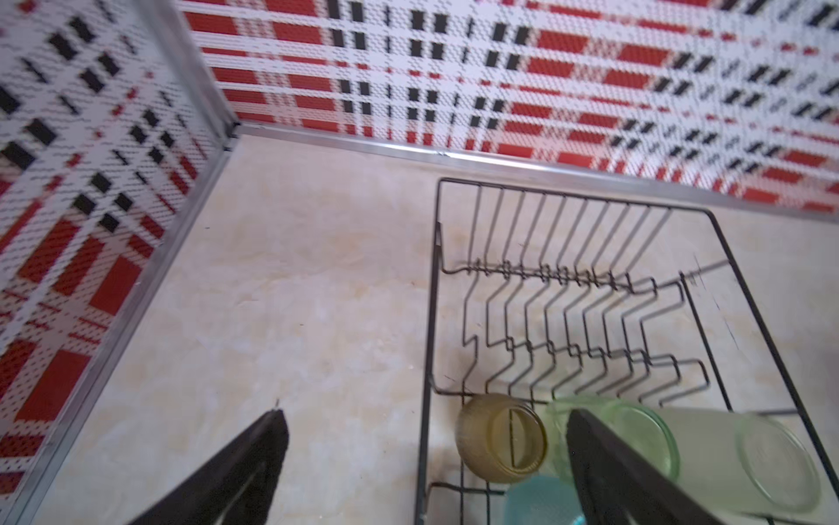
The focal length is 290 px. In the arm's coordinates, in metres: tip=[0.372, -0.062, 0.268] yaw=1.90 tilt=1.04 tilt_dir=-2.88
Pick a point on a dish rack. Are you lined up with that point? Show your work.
Dish rack: pixel (592, 296)
Where the gripper would land, going straight down: (395, 451)
Gap right in the image ≈ 0.268 m
Gap up in the image ≈ 0.174 m
Image right, in the arm's axes = (cos(yaw), sin(yaw)) = (cos(1.90), sin(1.90)) = (-0.323, 0.946)
Image up, in the arm's axes = (-sin(yaw), cos(yaw)) = (-0.946, -0.323)
Move = gap right × image right + gap up × image up = 0.268 × (-0.323, 0.946) + 0.174 × (-0.946, -0.323) = (-0.251, 0.197) m
Target = tip + move = (0.372, -0.062) + (-0.251, 0.197) = (0.121, 0.135) m
Length of the move = √((-0.251)² + 0.197²) = 0.319 m
Lined up (within 0.02 m)? 0.319 ≥ 0.02, so no
